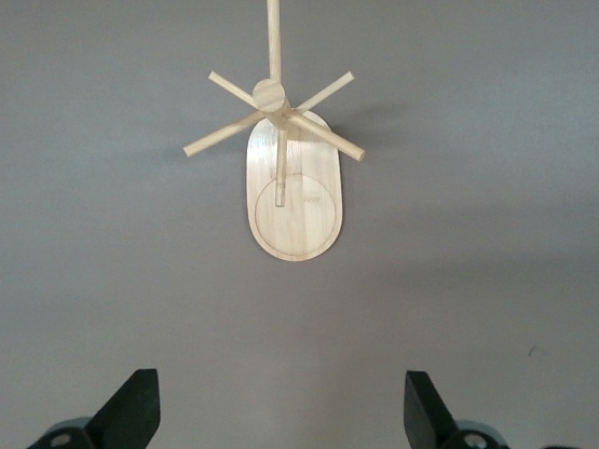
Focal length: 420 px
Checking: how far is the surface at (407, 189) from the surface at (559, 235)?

23.9 cm

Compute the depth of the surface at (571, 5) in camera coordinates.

57.4 cm

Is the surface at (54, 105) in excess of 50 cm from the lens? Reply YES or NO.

YES

